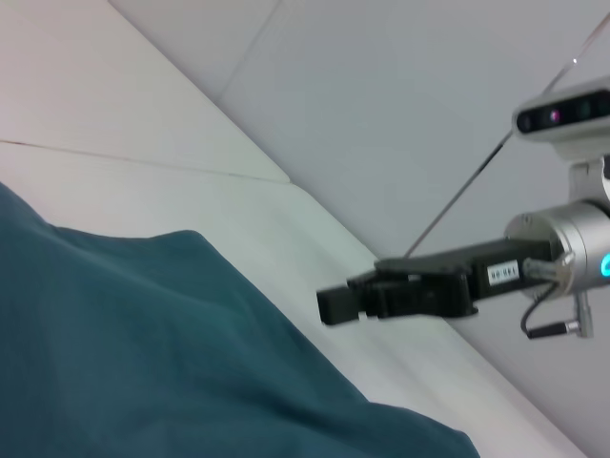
Of point [366, 220] and point [435, 300], which has the smaller depth? Answer in a sentence.
Answer:
Comparing point [366, 220] and point [435, 300], the smaller distance from the camera belongs to point [435, 300].
hey which is further back, point [549, 393] or point [314, 126]
Answer in a sentence.
Answer:
Of the pair point [549, 393] and point [314, 126], the one farther out is point [314, 126].
How far into the scene is point [475, 57], counting from the camera in centimeters? Answer in a sentence.
Answer:
Point [475, 57] lies at roughly 73.8cm from the camera.
Find the distance between point [375, 90] and the camera. In centimeters, please. Answer in a sentence.
Answer:
Along the camera's viewing axis, point [375, 90] is 79.8cm out.
how far away is point [132, 74] from the camera in this shot
In centimeters, please. Answer in a sentence.
Answer:
The distance from the camera to point [132, 74] is 74.4cm.
For the log: distance between point [549, 393] and point [435, 300] in centimeters? Answer in a sentence.
Answer:
Between point [549, 393] and point [435, 300], the distance is 43.5cm.
